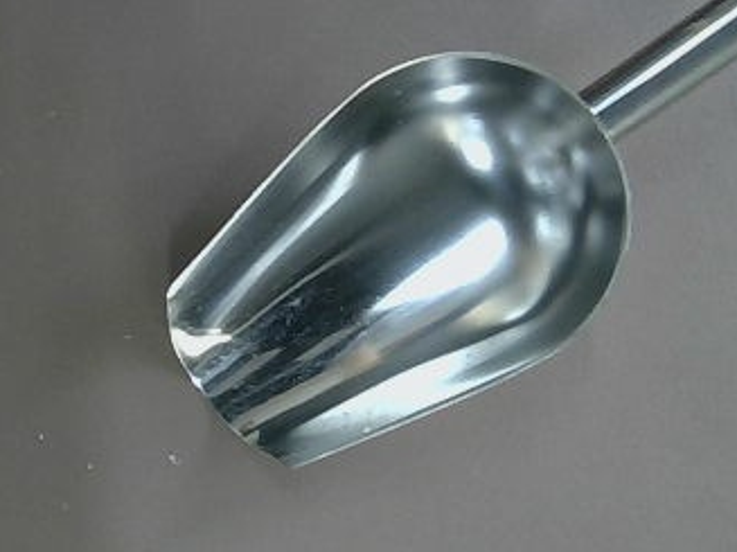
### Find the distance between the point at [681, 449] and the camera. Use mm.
358 millimetres

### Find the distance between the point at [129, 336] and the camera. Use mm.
337 millimetres

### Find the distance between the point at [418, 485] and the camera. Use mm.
348 millimetres

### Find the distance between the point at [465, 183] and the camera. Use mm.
321 millimetres

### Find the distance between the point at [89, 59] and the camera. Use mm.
335 millimetres

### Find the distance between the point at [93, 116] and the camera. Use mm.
335 millimetres

